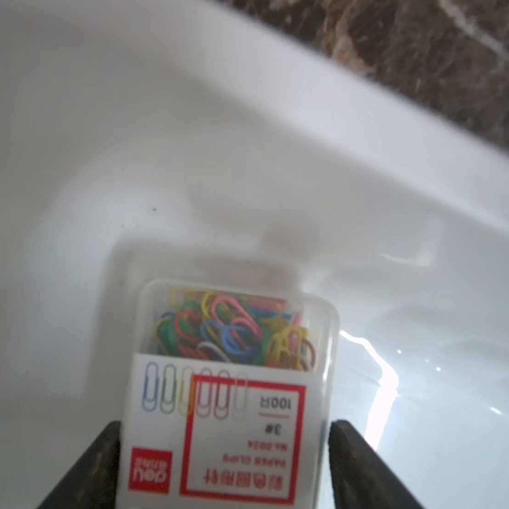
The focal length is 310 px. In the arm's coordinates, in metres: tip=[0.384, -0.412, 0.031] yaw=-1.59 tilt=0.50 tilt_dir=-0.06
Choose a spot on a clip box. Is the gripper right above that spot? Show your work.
Clip box: at (230, 394)
Spot straight below the gripper: (228, 438)
Error right in the picture ≈ 0.000 m
Error up in the picture ≈ 0.020 m
Picture right, in the arm's axes = (cos(yaw), sin(yaw)) = (cos(-1.59), sin(-1.59)) = (-0.019, -1.000)
Picture up, in the arm's axes = (-sin(yaw), cos(yaw)) = (1.000, -0.019)
Move = error right · picture right + error up · picture up = 0.000 · (-0.019, -1.000) + 0.020 · (1.000, -0.019) = (0.020, 0.000) m
Target = tip + move = (0.384, -0.412) + (0.020, 0.000) = (0.404, -0.412) m
Length of the move = √(0.020² + 0.000²) = 0.02000 m
Lined up (within 0.02 m)? 0.02000 ≥ 0.02, so no
